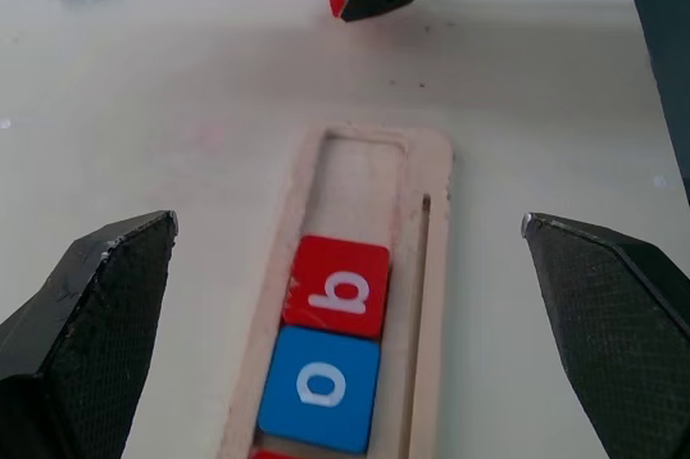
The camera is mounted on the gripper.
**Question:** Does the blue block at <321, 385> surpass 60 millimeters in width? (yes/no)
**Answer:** No

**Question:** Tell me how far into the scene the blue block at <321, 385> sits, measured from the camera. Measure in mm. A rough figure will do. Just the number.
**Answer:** 147

